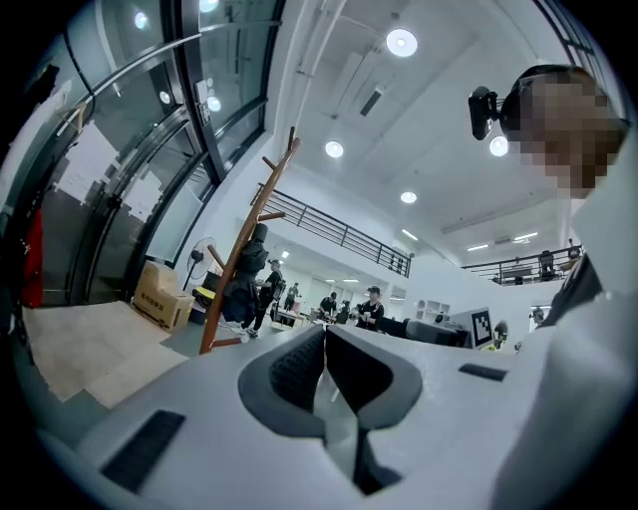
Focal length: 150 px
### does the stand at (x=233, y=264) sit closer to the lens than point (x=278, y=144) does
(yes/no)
yes

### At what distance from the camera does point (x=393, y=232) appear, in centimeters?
545.1 centimeters

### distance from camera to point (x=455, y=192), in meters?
3.791 meters

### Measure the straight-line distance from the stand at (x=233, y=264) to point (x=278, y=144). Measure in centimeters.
463.1 centimeters

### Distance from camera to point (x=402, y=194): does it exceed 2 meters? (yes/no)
yes

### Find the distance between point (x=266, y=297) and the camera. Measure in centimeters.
254.5 centimeters

